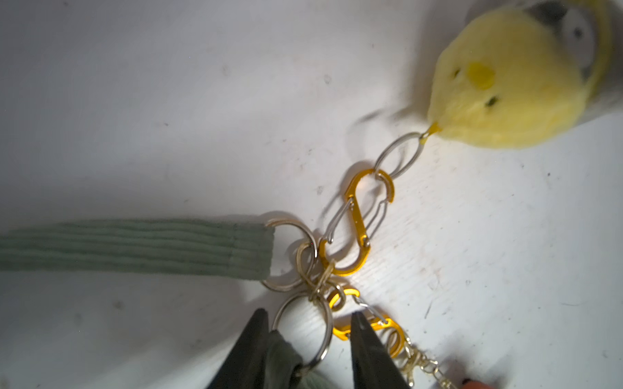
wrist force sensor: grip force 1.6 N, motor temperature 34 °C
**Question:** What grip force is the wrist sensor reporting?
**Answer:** 1.6 N

**Question:** I want to know how far the orange S-clip near (357,223) is from the camera. Report lengths in cm. Number only.
**Answer:** 11.8

**Question:** Less than 6 centimetres between the lens and point (67,26)? Answer yes or no.
**Answer:** no

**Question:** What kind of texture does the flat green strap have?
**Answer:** It has raised ridges running along its length.

**Question:** I need the depth offset of point (551,376) relative to point (465,194), please. Report lengths in cm. Number only.
**Answer:** 3.6

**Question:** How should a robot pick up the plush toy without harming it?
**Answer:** Close the gripper gently around its soft body and lift slowly, since it is clipped to the other pieces.

**Question:** In the actual world, the orange S-clip near (357,223) is how far from point (151,7)? Report lengths in cm. Number only.
**Answer:** 12.2

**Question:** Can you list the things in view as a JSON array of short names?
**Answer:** ["yellow plush toy", "green ribbed strap", "metal rings", "gold clips", "small chain", "dark gripper fingers", "white surface"]

